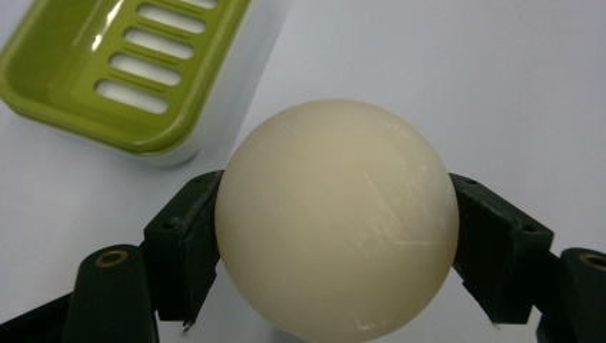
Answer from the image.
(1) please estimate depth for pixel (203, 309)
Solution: Approximately 0.151 metres
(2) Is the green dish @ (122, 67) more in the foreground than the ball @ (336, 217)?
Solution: No
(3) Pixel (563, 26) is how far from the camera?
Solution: Approximately 0.204 metres
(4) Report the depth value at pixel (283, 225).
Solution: Approximately 0.075 metres
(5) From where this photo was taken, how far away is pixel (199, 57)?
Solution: Approximately 0.143 metres
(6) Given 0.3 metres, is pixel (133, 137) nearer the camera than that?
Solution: Yes
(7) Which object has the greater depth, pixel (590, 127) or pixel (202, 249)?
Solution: Pixel (590, 127)
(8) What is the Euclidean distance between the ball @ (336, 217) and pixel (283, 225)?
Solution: Approximately 0.013 metres
